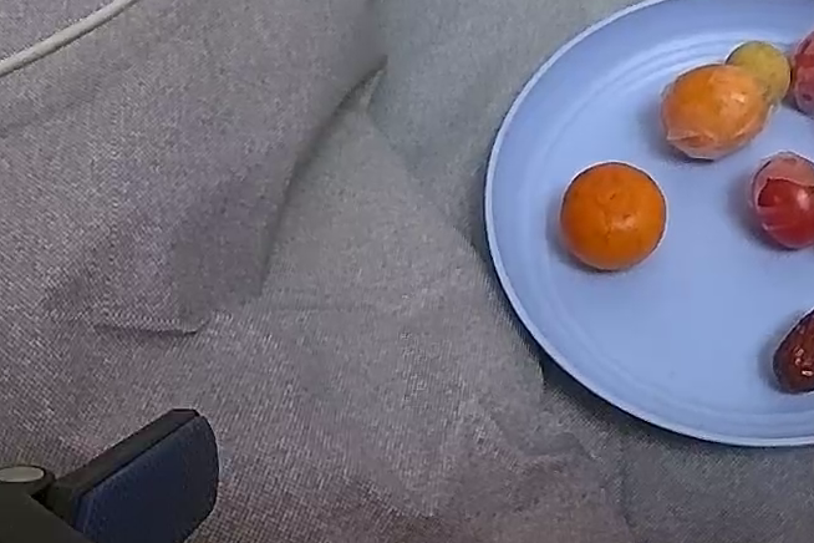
Which one could be packed into the other's tight-fitting case, the light blue plate at pixel <677, 361> or the bare tangerine at pixel <611, 214>?
1. the light blue plate
2. the bare tangerine
2
Is the claim 'the light blue plate at pixel <677, 361> is not on the right side of the photo' correct?
1. yes
2. no
2
If you moved each item into the custom-cut foam slot meant for the other, which would refuse to go in, the bare tangerine at pixel <611, 214> or the light blue plate at pixel <677, 361>?
1. the bare tangerine
2. the light blue plate
2
